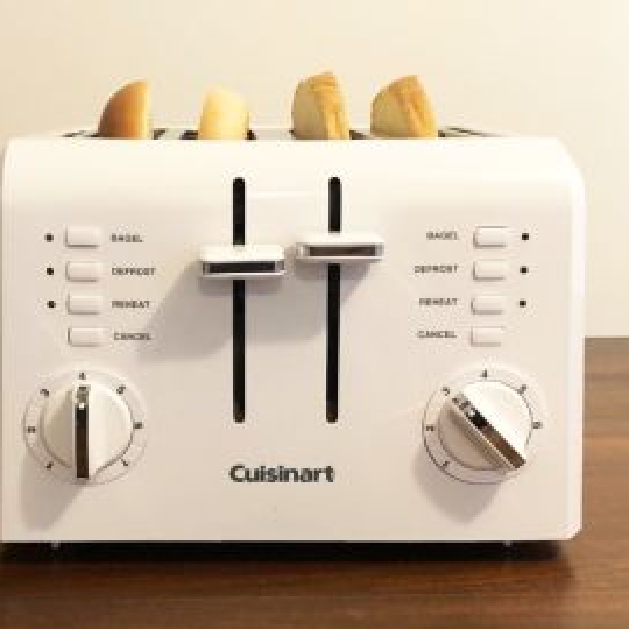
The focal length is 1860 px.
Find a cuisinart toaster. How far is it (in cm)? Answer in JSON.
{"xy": [283, 338], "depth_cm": 90.1}
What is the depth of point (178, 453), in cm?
90.5
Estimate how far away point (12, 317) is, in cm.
89.8
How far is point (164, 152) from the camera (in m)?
0.911
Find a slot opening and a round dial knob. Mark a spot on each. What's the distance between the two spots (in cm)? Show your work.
Slot opening: pixel (238, 306), depth ~ 90.0 cm
Round dial knob: pixel (483, 427), depth ~ 88.6 cm
Difference in the image plane ~ 13.0 cm
Depth difference = 90.0 - 88.6 = 1.4 cm
Total distance = sqrt(difference in the image plane**2 + depth difference**2) = sqrt(13.0**2 + 1.4**2) = 13.1 cm
